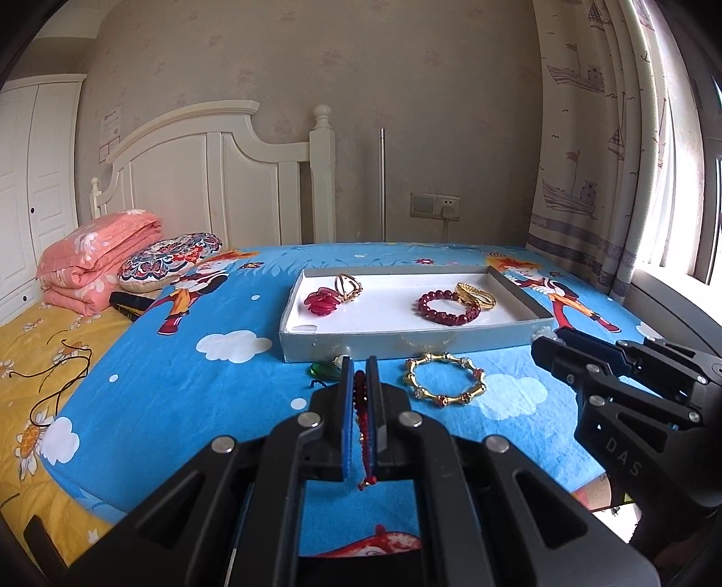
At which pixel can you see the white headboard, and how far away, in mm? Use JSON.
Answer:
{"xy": [216, 180], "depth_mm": 915}

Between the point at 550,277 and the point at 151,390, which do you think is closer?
the point at 151,390

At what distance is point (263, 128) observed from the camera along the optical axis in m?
0.862

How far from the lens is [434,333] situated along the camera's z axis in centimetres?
24.4

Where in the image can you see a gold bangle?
(474, 294)

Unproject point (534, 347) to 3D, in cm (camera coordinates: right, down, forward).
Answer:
(10.3, 2.9, 13.9)

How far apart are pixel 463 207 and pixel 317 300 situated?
2.548 feet

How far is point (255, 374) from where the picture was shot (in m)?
0.235

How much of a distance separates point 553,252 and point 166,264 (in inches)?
40.69

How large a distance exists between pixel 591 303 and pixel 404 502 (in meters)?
0.453

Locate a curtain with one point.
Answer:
[600, 158]

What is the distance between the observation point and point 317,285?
0.387 m

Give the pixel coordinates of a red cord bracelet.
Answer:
(361, 406)

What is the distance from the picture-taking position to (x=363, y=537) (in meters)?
0.110

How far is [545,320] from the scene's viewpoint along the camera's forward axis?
0.253 meters

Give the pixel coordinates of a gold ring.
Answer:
[348, 286]

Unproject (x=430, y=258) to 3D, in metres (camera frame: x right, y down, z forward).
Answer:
(0.141, -0.077, 0.540)

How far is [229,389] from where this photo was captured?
0.215m

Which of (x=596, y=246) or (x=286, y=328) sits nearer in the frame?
(x=286, y=328)

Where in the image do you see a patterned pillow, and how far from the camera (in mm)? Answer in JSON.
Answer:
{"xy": [171, 259], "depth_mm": 633}

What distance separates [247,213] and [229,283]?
0.640 metres

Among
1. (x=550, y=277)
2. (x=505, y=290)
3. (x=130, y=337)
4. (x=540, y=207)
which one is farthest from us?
(x=540, y=207)

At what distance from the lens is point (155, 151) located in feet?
2.875
